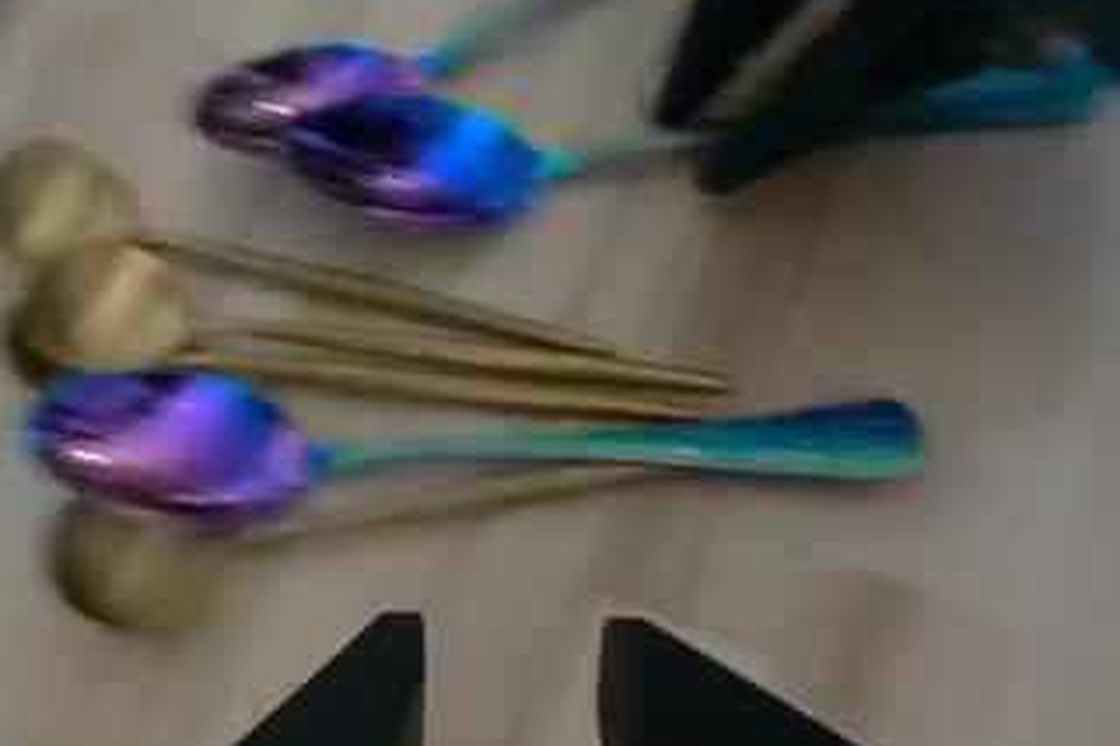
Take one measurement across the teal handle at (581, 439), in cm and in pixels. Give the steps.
Physical size ≈ 12.3 cm
Edges: (383, 439), (922, 439)
Size in pixels = 922 - 383 = 539 px
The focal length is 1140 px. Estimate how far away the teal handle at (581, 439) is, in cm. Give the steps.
Distance = focal length · physical size / size in pixels = 1140 · 12.3 / 539 = 26.0 cm
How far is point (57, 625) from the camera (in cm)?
27.8
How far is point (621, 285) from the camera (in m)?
0.286
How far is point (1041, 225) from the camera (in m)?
0.271
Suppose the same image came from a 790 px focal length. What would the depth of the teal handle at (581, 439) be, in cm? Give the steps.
Distance = focal length · physical size / size in pixels = 790 · 12.3 / 539 = 18.0 cm
